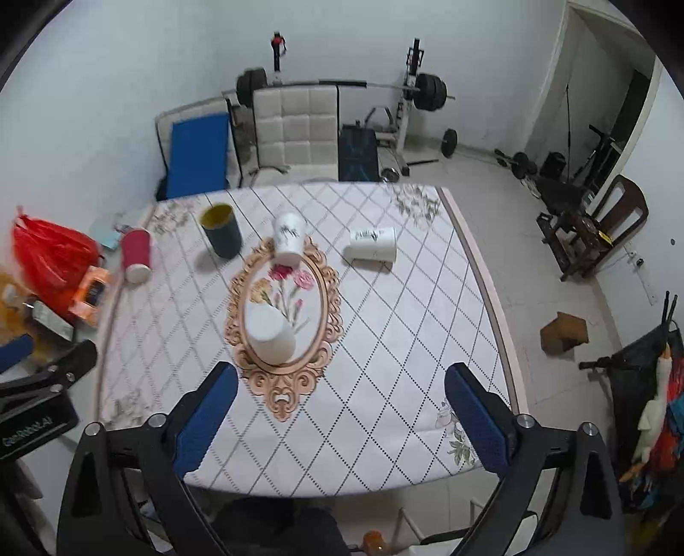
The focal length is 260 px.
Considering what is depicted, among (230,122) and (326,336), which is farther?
(230,122)

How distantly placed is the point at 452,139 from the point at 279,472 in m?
2.722

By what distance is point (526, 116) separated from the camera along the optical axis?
185.1cm

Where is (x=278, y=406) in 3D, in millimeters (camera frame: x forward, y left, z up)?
(384, 98, -189)

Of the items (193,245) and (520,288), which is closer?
(193,245)

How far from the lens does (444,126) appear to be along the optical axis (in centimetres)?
212.0

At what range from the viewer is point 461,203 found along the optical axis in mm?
1827

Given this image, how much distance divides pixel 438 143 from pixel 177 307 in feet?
9.002

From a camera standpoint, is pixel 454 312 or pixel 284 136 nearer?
pixel 454 312

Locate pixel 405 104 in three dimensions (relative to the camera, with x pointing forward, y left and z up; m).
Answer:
(1.714, -0.532, 1.490)

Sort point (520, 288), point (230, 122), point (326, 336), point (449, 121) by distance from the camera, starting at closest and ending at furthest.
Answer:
1. point (326, 336)
2. point (230, 122)
3. point (520, 288)
4. point (449, 121)

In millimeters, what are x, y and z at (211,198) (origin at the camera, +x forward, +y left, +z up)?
(635, 354, 246)

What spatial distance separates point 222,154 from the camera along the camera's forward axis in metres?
0.977

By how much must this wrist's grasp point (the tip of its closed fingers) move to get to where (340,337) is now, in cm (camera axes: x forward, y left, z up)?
(32.3, 0.1, -4.9)

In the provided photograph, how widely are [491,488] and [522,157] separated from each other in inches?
115.75

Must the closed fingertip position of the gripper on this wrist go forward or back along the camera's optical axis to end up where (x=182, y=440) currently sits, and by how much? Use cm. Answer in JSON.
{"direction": "back", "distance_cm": 6.5}

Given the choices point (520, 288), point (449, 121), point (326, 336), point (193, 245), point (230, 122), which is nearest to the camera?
point (326, 336)

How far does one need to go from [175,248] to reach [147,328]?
8.21 inches

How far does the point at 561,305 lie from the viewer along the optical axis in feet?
4.512

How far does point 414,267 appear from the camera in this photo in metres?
0.538

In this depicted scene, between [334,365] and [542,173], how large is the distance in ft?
11.338

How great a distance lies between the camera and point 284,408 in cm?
38.3

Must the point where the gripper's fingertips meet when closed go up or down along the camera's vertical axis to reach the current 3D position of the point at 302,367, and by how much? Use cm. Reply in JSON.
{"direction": "down", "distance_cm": 9.5}

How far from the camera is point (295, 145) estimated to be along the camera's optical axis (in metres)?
1.154

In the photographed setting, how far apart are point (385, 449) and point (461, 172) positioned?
2.435 metres

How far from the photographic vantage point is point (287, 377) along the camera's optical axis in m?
0.411

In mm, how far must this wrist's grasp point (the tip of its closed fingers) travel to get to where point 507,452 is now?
89
